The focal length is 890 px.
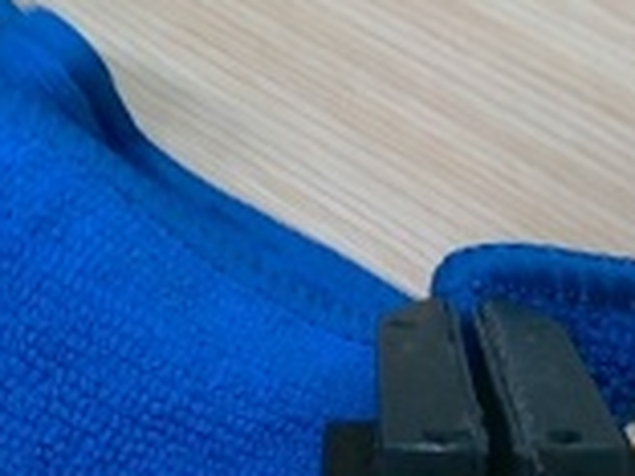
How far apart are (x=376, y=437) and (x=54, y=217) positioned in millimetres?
64

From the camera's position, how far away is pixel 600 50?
0.170 m

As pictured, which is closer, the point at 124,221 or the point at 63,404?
the point at 63,404

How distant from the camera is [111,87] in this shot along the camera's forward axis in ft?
0.549

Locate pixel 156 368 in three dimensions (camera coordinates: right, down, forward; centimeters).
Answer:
(-1.9, 1.6, 10.8)

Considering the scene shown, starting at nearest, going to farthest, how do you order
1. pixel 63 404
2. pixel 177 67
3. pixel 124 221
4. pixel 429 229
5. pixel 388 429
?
pixel 388 429
pixel 63 404
pixel 124 221
pixel 429 229
pixel 177 67

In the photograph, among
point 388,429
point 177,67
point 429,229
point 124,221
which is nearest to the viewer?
point 388,429

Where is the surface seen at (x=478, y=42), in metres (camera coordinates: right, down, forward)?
(0.032, -0.038, 0.174)

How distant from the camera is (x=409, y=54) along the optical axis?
0.173 m

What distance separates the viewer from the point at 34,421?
10.4 centimetres

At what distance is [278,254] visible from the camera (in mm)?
132

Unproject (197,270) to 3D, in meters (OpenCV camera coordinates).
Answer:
(-0.016, 0.005, 0.121)

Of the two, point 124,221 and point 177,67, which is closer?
point 124,221

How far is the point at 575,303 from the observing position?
93 millimetres

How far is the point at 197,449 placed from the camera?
0.330 ft

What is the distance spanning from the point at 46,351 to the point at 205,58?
8.3cm

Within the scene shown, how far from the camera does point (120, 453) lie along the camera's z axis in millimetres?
101

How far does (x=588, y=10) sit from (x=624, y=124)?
0.099 feet

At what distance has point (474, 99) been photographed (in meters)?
0.165

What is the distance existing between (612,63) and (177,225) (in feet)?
0.298

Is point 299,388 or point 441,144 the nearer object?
point 299,388

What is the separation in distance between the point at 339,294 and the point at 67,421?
40mm
